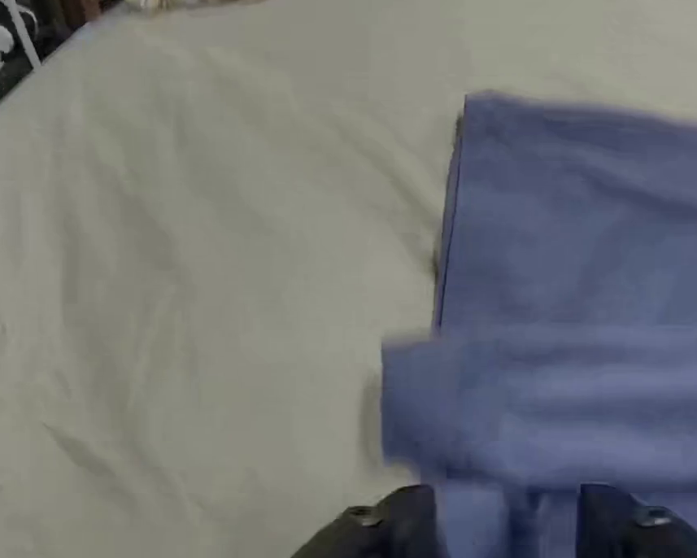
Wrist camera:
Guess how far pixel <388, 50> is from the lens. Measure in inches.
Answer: 14.2 in
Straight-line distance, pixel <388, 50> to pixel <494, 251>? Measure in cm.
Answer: 24.1 cm
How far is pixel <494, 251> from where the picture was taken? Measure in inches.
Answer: 8.0 in
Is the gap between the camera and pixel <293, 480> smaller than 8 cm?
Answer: No
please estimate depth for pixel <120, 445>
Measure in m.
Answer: 0.195 m
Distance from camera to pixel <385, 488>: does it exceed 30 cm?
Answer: No
